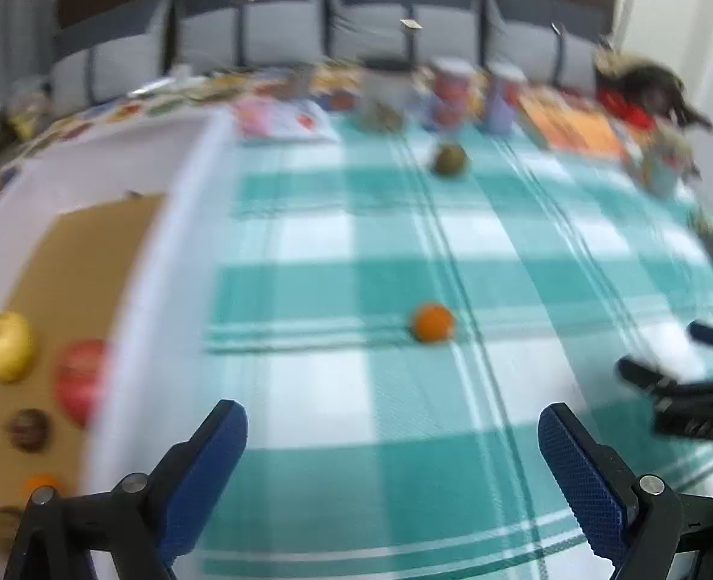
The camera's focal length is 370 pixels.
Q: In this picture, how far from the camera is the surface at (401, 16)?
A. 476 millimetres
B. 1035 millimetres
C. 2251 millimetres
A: B. 1035 millimetres
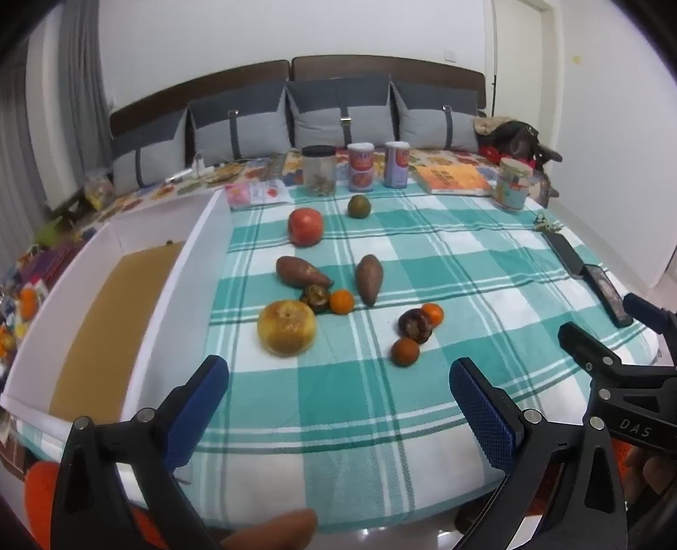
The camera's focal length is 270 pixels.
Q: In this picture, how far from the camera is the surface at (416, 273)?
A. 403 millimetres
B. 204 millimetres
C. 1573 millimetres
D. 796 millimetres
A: A. 403 millimetres
